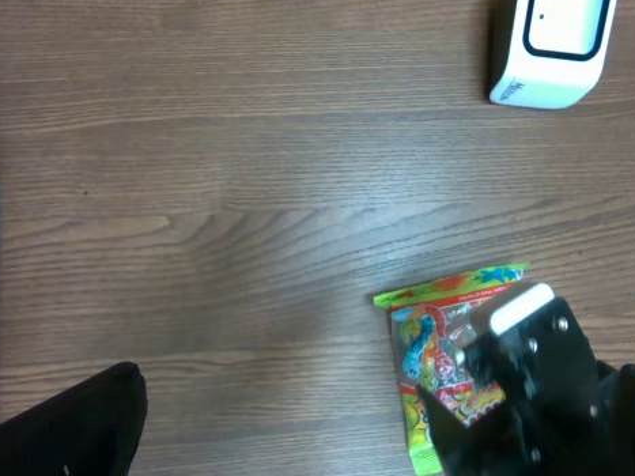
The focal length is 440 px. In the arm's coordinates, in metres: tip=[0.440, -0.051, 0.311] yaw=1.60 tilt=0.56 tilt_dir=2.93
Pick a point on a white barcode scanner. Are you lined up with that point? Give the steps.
White barcode scanner: at (552, 21)
Going straight down, the gripper lands at: (320, 296)
Offset right in the picture ≈ 0.191 m
Offset up in the picture ≈ 0.238 m
Picture right, in the arm's axes = (cos(yaw), sin(yaw)) = (cos(1.60), sin(1.60)) = (-0.029, 1.000)
Picture up, in the arm's axes = (-sin(yaw), cos(yaw)) = (-1.000, -0.029)
Move = offset right × picture right + offset up × picture up = 0.191 × (-0.029, 1.000) + 0.238 × (-1.000, -0.029) = (-0.244, 0.184) m
Target = tip + move = (0.440, -0.051) + (-0.244, 0.184) = (0.196, 0.133) m
Length of the move = √((-0.244)² + 0.184²) = 0.306 m
Lined up (within 0.02 m)? 0.306 ≥ 0.02, so no
